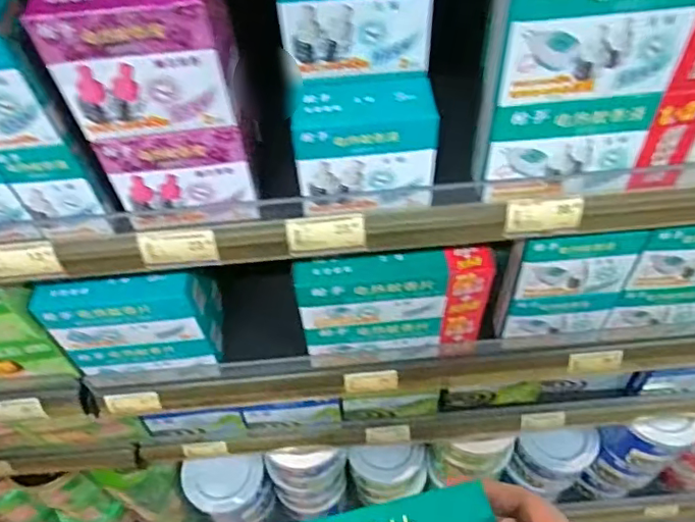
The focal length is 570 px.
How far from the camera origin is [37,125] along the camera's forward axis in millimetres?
418

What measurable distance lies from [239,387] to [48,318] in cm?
26.7

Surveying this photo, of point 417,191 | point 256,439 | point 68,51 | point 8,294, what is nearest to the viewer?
point 68,51

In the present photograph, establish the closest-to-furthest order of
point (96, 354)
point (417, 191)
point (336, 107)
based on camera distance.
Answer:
point (336, 107) → point (417, 191) → point (96, 354)

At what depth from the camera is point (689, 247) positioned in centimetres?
60.3

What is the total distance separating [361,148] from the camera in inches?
17.84

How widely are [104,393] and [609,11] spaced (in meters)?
0.69

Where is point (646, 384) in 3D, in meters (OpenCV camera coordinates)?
(0.470, 0.195, 0.902)

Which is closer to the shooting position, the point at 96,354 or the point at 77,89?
the point at 77,89

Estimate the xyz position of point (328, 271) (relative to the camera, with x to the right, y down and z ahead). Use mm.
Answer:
(-20, 11, 609)

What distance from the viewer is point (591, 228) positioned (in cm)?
52.4

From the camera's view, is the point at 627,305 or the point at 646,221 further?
the point at 627,305

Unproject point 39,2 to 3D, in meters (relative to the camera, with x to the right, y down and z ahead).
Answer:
(-0.196, -0.164, 0.365)

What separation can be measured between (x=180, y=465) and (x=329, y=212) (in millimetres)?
752

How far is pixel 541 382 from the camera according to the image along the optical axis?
0.89 m

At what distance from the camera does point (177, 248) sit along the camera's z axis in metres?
0.51

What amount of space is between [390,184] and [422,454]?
28.69 inches

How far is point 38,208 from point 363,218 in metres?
0.28

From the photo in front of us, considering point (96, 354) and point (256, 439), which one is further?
point (256, 439)

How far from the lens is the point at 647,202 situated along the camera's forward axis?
0.51m

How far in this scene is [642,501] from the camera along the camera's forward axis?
120.9cm

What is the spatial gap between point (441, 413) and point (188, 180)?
60.2 centimetres

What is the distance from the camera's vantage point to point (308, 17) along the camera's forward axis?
0.42 metres
